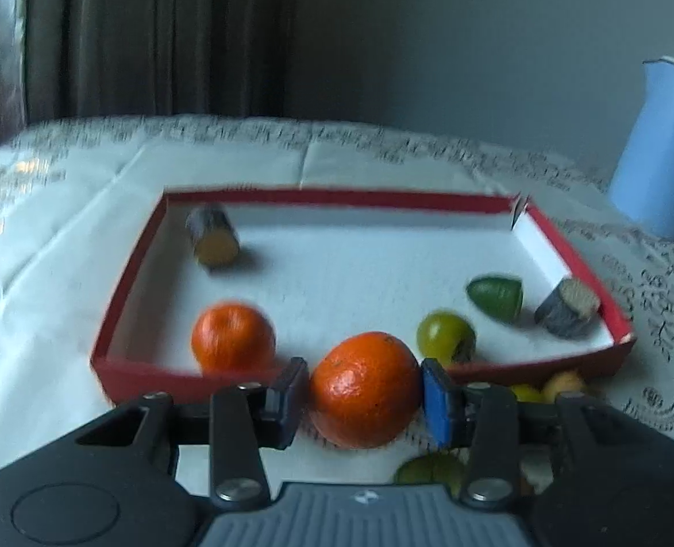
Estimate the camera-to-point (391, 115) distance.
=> Roughly 116.7 cm from the viewpoint.
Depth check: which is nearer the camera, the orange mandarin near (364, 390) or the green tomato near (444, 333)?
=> the orange mandarin
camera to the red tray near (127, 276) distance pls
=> 23.7 cm, roughly.
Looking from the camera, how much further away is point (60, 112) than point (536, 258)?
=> Point (60, 112) is 27.2 cm farther back.
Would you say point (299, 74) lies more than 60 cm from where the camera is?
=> yes
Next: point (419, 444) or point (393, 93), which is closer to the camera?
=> The nearer one is point (419, 444).
